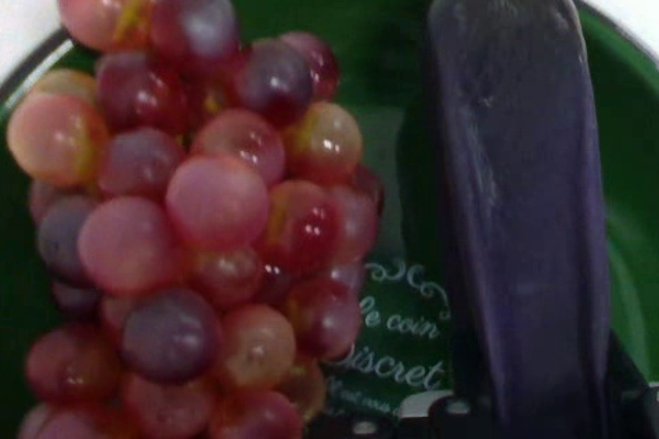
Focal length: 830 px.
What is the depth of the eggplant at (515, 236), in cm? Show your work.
Real span ≈ 3.4 cm
Opposite edges: (445, 244), (604, 227)
Span in the image = √((604 − 445)² + (244 − 227)²) = 160 px
Depth = focal length × real span / span in the image = 830 × 3.4 / 160 = 17.6 cm
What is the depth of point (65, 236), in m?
0.182
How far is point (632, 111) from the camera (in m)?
0.232
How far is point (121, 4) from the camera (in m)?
0.202
